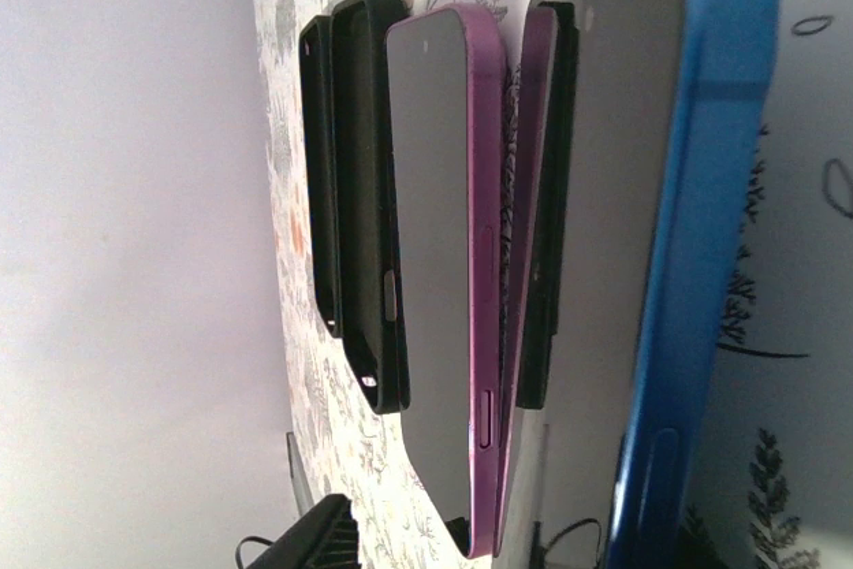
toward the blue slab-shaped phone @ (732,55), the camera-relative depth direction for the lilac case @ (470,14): closer
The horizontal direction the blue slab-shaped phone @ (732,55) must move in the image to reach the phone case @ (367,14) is left.
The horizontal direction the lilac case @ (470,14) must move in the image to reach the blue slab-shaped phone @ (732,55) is right.
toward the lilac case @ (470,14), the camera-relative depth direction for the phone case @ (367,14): closer
